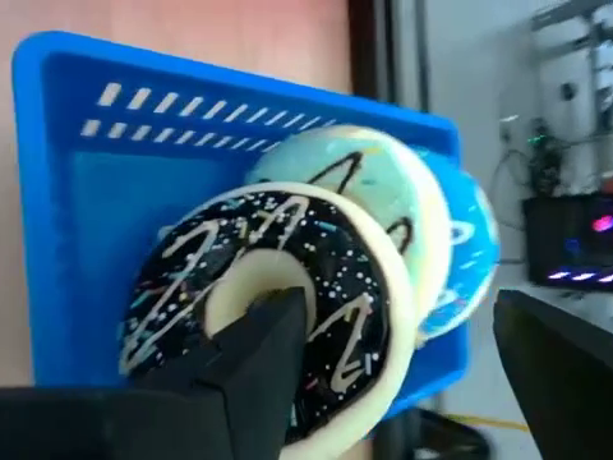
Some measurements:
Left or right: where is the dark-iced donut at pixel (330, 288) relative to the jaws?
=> Left
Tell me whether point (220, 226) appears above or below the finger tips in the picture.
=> Above
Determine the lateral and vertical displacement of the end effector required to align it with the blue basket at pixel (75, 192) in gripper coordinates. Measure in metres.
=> Left 0.102m; up 0.021m
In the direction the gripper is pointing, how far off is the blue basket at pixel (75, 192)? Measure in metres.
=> 0.033m
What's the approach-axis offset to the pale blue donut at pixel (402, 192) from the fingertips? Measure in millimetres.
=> 29mm
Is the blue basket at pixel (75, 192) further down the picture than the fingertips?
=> No
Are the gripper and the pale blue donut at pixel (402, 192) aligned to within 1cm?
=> No
